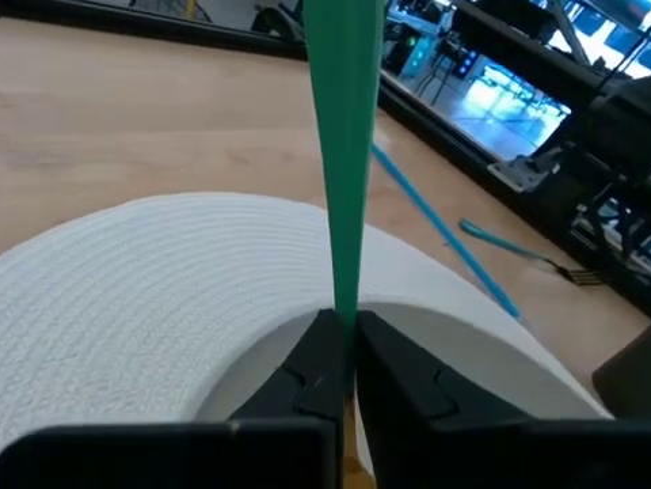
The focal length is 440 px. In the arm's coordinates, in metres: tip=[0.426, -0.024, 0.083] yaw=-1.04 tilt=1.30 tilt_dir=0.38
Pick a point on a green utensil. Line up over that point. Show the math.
Green utensil: at (334, 49)
Spot straight below the gripper: (219, 472)
Gap right in the image: about -0.034 m, after correcting for the viewing angle (in raw pixels, the point is right of the landing spot)
Gap up in the image: about 0.008 m
Image right, in the arm's axes = (cos(yaw), sin(yaw)) = (cos(-1.04), sin(-1.04)) = (0.506, -0.862)
Image up, in the arm's axes = (-sin(yaw), cos(yaw)) = (0.862, 0.506)
Move = gap right * image right + gap up * image up = -0.034 * (0.506, -0.862) + 0.008 * (0.862, 0.506) = (-0.010, 0.033) m
New position = tip + move = (0.426, -0.024) + (-0.010, 0.033) = (0.416, 0.009) m
Distance to move = sqrt((-0.010)^2 + 0.033^2) = 0.034 m
Lined up already (within 0.02 m)? 0.034 >= 0.02, so no
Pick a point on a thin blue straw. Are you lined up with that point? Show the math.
Thin blue straw: at (391, 169)
Spot straight below the gripper: (219, 472)
Gap right in the image: about 0.125 m
Gap up in the image: about 0.322 m
Image right, in the arm's axes = (cos(yaw), sin(yaw)) = (cos(-1.04), sin(-1.04)) = (0.506, -0.862)
Image up, in the arm's axes = (-sin(yaw), cos(yaw)) = (0.862, 0.506)
Move = gap right * image right + gap up * image up = 0.125 * (0.506, -0.862) + 0.322 * (0.862, 0.506) = (0.341, 0.055) m
New position = tip + move = (0.426, -0.024) + (0.341, 0.055) = (0.767, 0.031) m
Distance to move = sqrt(0.341^2 + 0.055^2) = 0.345 m
Lined up (within 0.02 m)? 0.345 >= 0.02, so no
